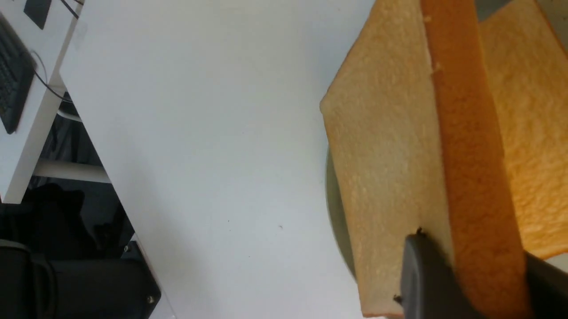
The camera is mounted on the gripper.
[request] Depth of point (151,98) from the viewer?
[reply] Approximately 18.9 inches.
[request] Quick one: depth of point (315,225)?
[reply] It's 11.2 inches away.
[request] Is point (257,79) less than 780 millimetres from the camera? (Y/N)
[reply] Y
